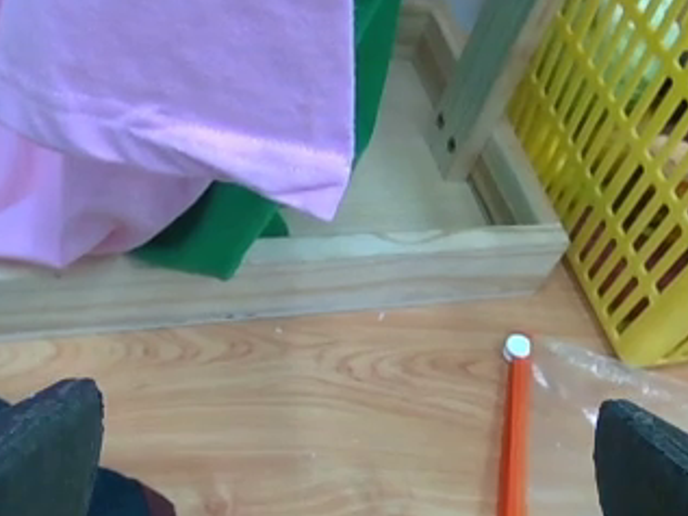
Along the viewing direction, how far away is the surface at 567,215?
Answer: Around 55.8 cm.
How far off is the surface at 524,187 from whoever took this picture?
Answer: Around 53.0 cm.
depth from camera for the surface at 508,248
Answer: Around 49.3 cm.
